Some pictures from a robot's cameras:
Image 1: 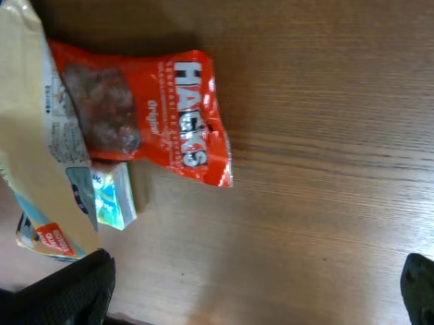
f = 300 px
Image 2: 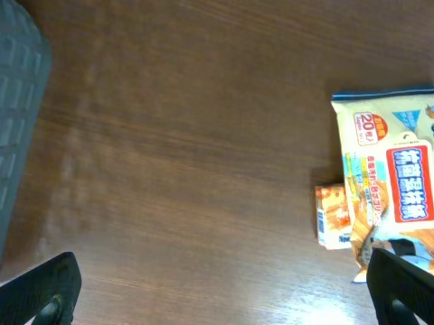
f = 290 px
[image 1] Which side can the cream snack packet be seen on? left
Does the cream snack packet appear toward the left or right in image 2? right
